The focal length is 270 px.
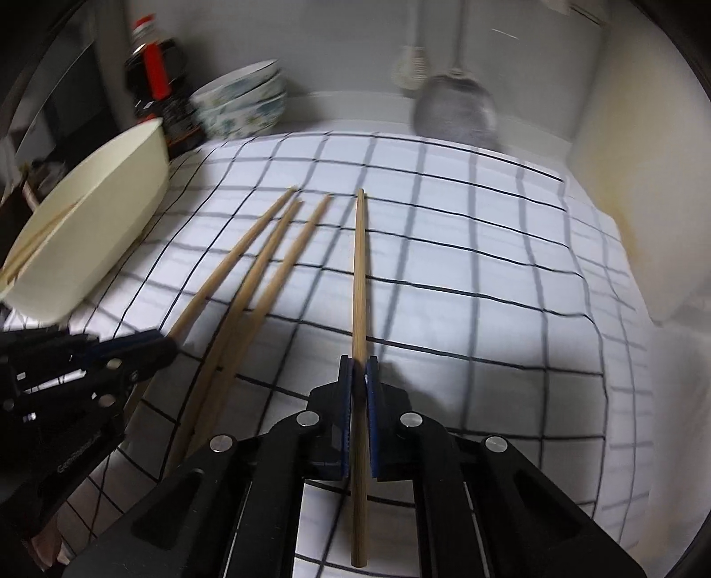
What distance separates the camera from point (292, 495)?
48 mm

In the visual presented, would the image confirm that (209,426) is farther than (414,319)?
No

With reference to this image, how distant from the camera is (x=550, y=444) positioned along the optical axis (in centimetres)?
10.0

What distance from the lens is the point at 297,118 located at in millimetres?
325

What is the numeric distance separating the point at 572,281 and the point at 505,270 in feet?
0.19

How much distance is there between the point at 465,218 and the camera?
19.0 centimetres

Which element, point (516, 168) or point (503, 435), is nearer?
point (503, 435)

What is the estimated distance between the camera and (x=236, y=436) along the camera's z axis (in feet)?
0.37

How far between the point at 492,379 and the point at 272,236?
16.4 cm

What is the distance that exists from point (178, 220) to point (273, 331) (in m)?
0.16

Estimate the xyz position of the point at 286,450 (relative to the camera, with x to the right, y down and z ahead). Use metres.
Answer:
(-0.018, 0.038, 0.062)

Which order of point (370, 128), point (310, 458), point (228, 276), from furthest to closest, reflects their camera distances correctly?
point (370, 128), point (228, 276), point (310, 458)

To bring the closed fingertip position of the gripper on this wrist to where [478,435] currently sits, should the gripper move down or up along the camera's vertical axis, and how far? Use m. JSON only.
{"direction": "down", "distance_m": 0.027}

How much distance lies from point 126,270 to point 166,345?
122mm

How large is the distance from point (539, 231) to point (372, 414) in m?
0.20

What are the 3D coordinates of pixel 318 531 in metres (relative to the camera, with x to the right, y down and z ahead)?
(-0.017, 0.100, 0.088)

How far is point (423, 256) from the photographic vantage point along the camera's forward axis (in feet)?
0.56

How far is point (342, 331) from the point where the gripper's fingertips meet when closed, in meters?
0.03

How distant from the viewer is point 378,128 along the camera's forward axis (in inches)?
11.89

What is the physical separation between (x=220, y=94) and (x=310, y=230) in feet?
0.69

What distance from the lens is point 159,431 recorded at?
4.30 inches

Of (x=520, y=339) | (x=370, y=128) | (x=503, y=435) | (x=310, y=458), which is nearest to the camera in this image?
(x=310, y=458)

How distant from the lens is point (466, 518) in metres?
0.04

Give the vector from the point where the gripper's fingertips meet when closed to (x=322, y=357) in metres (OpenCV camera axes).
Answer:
(-0.018, -0.009, 0.006)

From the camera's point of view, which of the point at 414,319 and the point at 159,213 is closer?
the point at 414,319

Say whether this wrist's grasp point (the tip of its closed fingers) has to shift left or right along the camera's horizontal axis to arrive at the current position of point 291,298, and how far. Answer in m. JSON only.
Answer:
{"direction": "left", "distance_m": 0.038}

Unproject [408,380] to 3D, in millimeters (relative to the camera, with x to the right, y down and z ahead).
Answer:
(25, 38, 128)
